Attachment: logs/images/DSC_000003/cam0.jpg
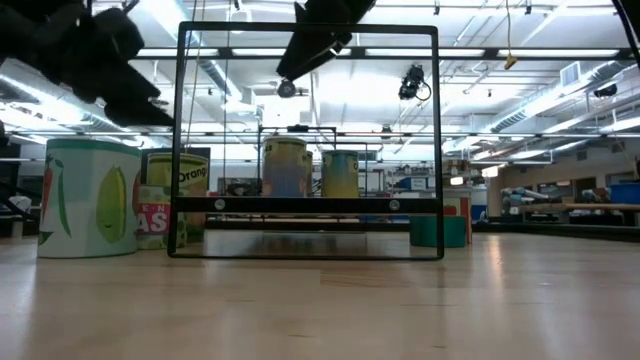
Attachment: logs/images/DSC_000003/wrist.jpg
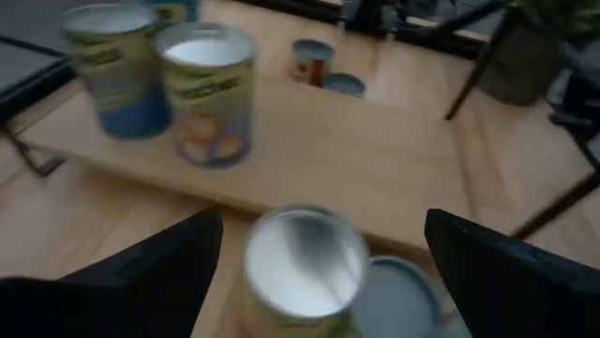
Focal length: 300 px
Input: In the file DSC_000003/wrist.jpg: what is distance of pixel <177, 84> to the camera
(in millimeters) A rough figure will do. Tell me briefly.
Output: The distance between the lens and pixel <177, 84> is 226 mm.
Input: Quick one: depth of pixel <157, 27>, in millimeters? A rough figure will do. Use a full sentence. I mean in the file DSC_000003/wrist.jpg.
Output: From where the picture was taken, pixel <157, 27> is about 240 mm away.
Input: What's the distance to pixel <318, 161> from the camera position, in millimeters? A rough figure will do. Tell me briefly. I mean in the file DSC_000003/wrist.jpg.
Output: The depth of pixel <318, 161> is 295 mm.
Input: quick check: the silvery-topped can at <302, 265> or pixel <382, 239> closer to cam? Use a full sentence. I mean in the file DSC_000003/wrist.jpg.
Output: In the comparison between the silvery-topped can at <302, 265> and pixel <382, 239>, the closer to the camera is the silvery-topped can at <302, 265>.
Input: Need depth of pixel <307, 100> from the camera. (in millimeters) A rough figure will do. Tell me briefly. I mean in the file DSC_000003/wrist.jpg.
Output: The z-distance from the camera to pixel <307, 100> is 359 mm.
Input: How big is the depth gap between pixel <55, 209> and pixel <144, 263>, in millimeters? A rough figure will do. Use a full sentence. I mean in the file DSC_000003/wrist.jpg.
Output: The difference in camera distance, pixel <55, 209> minus pixel <144, 263>, is 198 mm.
